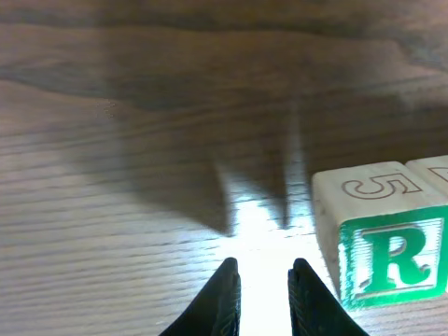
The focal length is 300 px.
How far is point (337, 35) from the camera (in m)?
0.08
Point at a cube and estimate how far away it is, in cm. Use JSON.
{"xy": [385, 218], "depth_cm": 7.3}
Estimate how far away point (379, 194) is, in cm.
8.1
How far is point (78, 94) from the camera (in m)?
0.09
